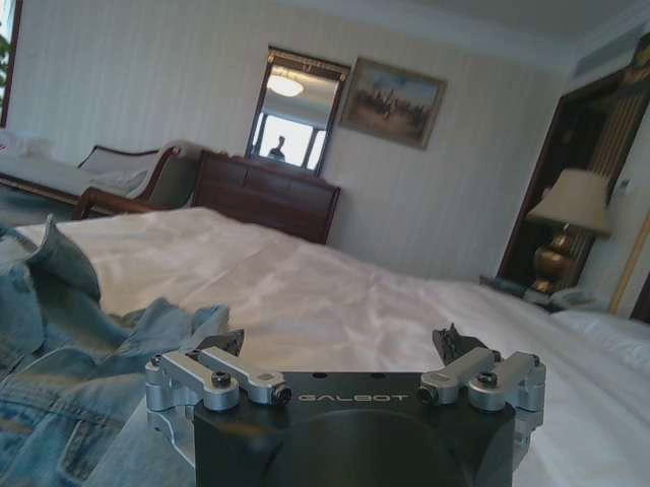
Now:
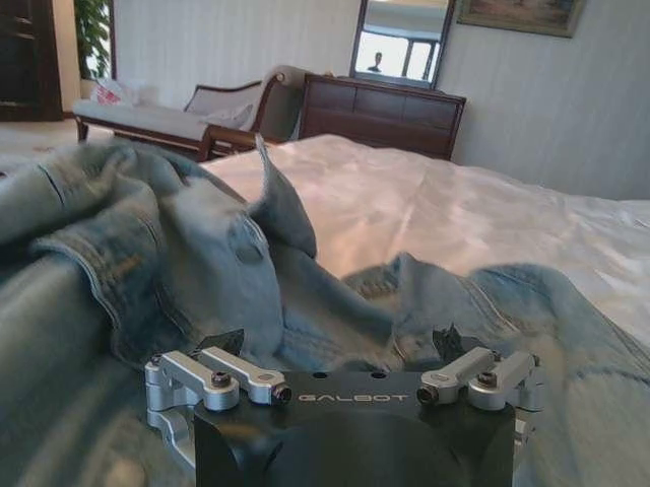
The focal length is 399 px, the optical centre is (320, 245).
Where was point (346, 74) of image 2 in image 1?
[242, 155]
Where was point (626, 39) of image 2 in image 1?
[461, 158]
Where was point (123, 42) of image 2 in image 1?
[19, 93]
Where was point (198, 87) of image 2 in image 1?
[96, 147]
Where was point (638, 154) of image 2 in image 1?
[475, 247]
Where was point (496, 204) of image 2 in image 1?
[309, 276]
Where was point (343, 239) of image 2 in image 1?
[147, 293]
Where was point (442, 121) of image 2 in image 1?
[320, 205]
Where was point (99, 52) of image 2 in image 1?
out of view
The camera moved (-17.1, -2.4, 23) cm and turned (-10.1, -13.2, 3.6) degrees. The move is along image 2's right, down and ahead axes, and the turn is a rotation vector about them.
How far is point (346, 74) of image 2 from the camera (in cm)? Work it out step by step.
In image 1: (242, 155)
Lens distortion: small
With the camera's turn undone = (242, 155) rotated by (10.1, 13.2, -3.6) degrees = (325, 82)
Parallax in x = 325 - 346 = -21 px
Pixels from centre = 325 - 320 = 5 px
Depth = (focal length * move right - pixels from centre * move ahead) / parallax = (399 * (-17.1) - 5 * 23) / (-21) = (-6822.9 - 115) / (-21) = -6937.9 / (-21) = 330.4 cm
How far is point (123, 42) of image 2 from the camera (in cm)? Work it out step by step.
In image 1: (19, 93)
Lens distortion: small
With the camera's turn undone = (19, 93) rotated by (10.1, 13.2, -3.6) degrees = (118, 50)
Parallax in y = 50 - 42 = 8 px, too small to triangulate
Depth ≈ 378.4 cm
